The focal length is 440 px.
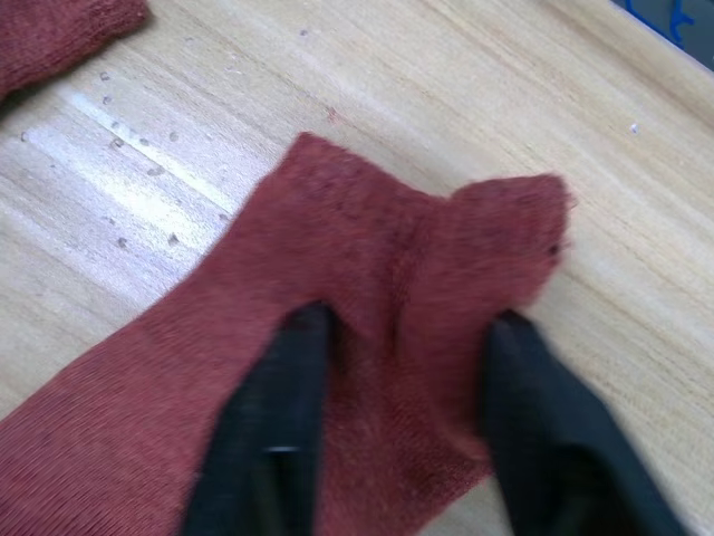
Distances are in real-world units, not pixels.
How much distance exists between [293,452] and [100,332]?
0.218 feet

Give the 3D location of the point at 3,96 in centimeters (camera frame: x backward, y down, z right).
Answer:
(-10.5, -4.1, -8.7)

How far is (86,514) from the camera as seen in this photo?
8.7cm

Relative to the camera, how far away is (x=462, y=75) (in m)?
0.113

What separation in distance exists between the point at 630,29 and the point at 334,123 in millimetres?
85

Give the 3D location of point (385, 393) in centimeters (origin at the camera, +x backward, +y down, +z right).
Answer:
(-9.1, 2.7, 0.6)

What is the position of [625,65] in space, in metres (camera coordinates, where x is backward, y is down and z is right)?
(-0.116, -0.053, 0.071)

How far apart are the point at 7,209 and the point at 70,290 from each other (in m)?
0.025

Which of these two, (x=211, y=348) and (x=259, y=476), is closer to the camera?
(x=259, y=476)

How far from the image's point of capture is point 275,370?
2.88 inches

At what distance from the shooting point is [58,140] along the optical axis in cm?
10.5

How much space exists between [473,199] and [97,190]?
0.089 m

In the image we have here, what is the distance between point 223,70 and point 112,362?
0.244 ft

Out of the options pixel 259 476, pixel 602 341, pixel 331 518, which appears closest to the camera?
pixel 259 476

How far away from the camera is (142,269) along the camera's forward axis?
0.103 m

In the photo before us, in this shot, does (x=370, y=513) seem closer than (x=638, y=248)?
Yes

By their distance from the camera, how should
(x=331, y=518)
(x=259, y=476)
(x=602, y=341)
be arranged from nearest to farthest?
(x=259, y=476), (x=331, y=518), (x=602, y=341)

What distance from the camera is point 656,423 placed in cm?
11.2

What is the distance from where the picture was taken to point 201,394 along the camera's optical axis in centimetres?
9.2

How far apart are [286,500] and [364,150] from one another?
0.255 ft

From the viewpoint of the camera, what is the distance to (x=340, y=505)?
91 mm

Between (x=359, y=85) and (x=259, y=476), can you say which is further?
(x=359, y=85)

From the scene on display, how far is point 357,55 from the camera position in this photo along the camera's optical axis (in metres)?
0.111
